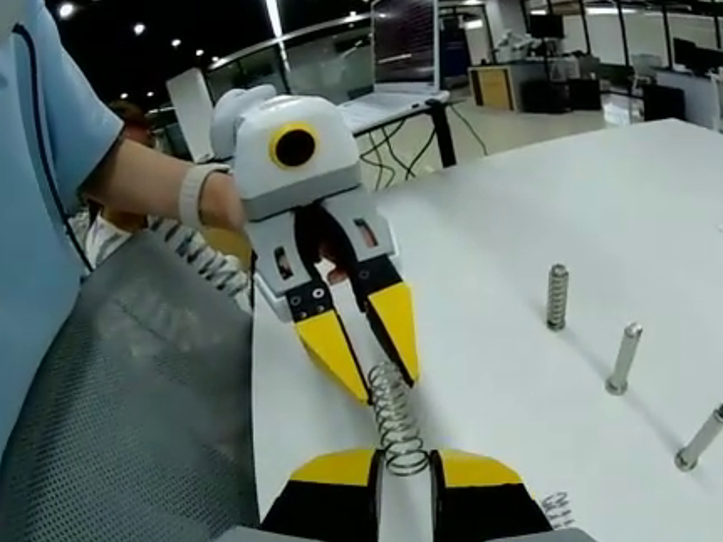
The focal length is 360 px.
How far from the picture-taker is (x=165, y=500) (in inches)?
7.05

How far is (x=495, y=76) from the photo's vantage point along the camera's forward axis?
13.627ft

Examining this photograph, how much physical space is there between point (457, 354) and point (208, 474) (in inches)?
8.72

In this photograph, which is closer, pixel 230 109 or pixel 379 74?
pixel 230 109

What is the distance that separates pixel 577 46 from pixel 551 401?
19.718 feet

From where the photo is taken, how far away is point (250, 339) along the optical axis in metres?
0.388

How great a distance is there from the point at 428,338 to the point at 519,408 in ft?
0.344

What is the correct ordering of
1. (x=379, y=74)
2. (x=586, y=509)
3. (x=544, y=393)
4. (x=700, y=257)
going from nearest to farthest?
(x=586, y=509)
(x=544, y=393)
(x=700, y=257)
(x=379, y=74)

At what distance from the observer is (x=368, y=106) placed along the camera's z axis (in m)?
0.645

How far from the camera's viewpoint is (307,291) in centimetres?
17.8

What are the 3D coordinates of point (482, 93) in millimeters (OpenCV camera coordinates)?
(1696, -2654, 4557)

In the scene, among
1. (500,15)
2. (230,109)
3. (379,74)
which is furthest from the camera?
(500,15)

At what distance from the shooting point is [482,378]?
243mm

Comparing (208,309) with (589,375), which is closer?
(589,375)

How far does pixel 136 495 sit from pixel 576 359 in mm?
329

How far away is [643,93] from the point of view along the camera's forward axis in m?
2.890

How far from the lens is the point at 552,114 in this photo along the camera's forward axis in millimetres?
3833

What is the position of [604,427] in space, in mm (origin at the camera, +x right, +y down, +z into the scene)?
(154, 99, 173)

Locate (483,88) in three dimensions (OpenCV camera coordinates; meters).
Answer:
(1.696, -2.697, 4.469)

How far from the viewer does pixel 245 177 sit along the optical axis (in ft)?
0.626

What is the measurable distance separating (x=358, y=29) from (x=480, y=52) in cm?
205.3

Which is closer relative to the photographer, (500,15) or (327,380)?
(327,380)

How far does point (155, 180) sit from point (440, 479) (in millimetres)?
327
